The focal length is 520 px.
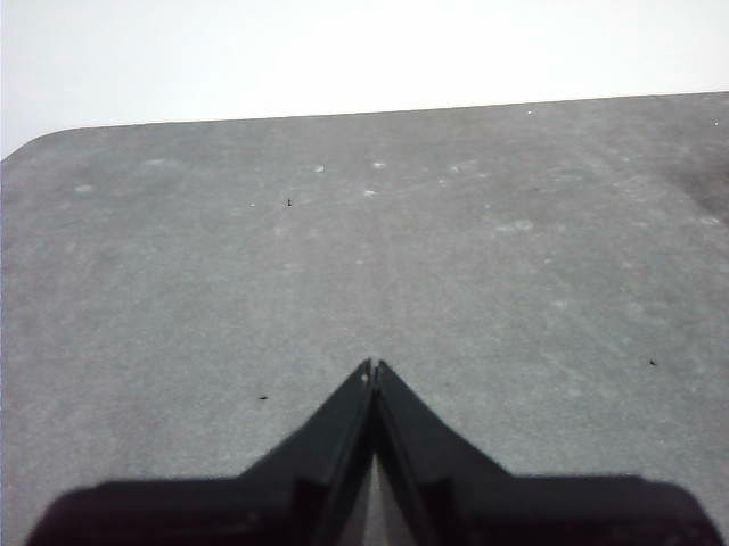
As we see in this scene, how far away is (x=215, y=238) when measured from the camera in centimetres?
42.8

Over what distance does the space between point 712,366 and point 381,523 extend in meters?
0.205

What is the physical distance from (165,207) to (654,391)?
416 mm

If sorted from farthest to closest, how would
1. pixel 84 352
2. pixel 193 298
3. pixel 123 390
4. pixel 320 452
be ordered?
pixel 193 298
pixel 84 352
pixel 123 390
pixel 320 452

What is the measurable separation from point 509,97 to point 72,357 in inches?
24.51

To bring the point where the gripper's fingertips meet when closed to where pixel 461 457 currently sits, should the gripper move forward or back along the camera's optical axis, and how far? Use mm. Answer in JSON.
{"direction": "back", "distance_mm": 48}

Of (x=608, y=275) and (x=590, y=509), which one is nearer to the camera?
(x=590, y=509)

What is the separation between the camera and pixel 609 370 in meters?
0.289

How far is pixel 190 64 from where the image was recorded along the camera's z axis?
2.159ft

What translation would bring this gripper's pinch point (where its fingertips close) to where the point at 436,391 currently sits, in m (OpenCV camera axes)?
(0.034, 0.037, 0.146)

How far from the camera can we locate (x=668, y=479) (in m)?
0.232

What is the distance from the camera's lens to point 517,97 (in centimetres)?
71.8

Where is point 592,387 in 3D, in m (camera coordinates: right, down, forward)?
(0.118, 0.061, 0.279)

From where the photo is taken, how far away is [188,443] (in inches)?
10.02

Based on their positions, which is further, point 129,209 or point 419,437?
point 129,209

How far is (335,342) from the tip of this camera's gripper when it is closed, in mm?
183

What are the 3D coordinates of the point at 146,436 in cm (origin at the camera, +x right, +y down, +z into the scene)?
(-11.3, 8.1, 25.9)

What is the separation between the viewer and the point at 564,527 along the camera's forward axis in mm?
52

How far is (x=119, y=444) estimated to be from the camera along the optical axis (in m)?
0.255

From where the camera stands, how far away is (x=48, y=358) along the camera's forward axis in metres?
0.309

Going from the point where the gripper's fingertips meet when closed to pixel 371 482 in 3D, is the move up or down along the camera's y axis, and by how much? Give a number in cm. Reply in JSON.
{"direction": "down", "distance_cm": 6.8}

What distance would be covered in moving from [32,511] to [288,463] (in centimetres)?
21.0

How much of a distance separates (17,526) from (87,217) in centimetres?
31.3

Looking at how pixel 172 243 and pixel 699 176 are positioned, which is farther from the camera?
pixel 699 176

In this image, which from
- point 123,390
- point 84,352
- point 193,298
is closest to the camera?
point 123,390

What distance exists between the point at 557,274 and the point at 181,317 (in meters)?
0.260

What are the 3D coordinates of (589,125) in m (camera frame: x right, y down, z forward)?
(0.264, -0.182, 0.636)
